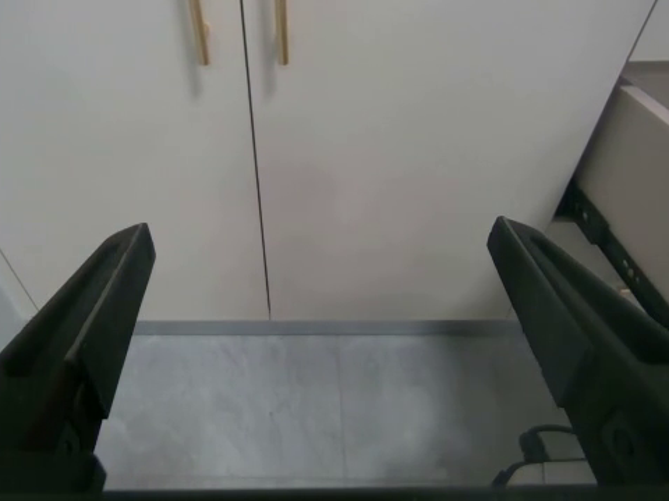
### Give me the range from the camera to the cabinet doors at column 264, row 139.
542 mm

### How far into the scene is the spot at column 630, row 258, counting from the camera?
555 mm

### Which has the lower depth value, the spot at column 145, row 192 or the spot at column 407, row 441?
The spot at column 145, row 192

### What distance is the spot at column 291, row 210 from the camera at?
621 mm

